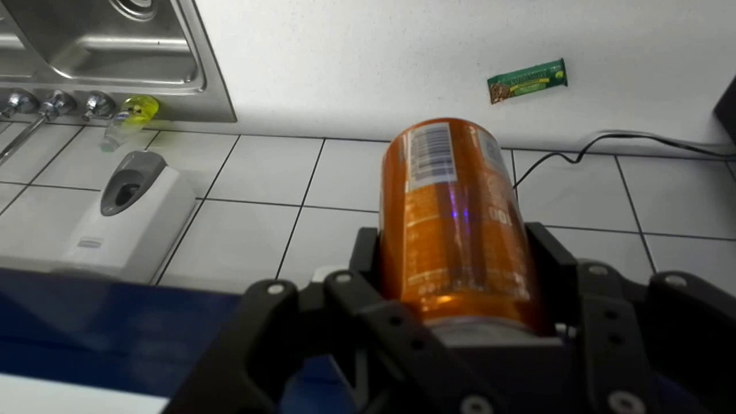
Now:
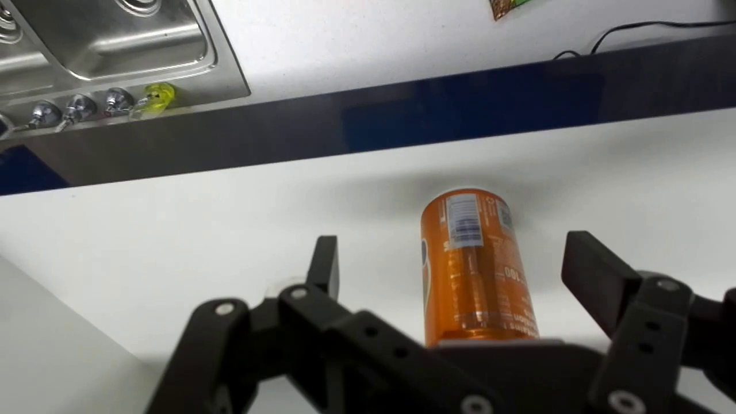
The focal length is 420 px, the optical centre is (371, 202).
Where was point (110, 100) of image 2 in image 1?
[91, 103]
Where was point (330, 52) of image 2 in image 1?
[322, 99]
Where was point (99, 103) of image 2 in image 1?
[80, 102]
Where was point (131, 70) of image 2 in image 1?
[117, 76]
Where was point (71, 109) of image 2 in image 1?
[49, 106]
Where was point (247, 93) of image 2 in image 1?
[233, 120]
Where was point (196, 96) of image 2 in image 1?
[181, 113]
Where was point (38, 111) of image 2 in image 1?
[14, 100]
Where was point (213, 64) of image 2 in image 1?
[201, 88]
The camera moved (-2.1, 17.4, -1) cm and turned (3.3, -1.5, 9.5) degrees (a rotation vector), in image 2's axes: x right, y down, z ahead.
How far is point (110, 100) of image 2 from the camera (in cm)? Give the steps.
Match in image 1: (91, 103)
Lens distortion: small
Without the rotation = (91, 103) rotated by (-3.3, 1.5, -9.5) degrees = (99, 175)
Shift in y = 175 - 100 = 75 px
Pixels from centre = 175 - 202 = -27 px
Depth = (focal length × move down - pixels from centre × move ahead) / shift = (420 × 17.4 - (-27) × (-1)) / 75 = (7308 - 27) / 75 = 7281 / 75 = 97.1 cm
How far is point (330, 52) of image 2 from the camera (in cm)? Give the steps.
Match in image 1: (322, 99)
Lens distortion: small
Without the rotation = (322, 99) rotated by (-3.3, 1.5, -9.5) degrees = (319, 133)
Shift in y = 133 - 52 = 81 px
Pixels from centre = 133 - 202 = -69 px
Depth = (focal length × move down - pixels from centre × move ahead) / shift = (420 × 17.4 - (-69) × (-1)) / 81 = (7308 - 69) / 81 = 7239 / 81 = 89.4 cm
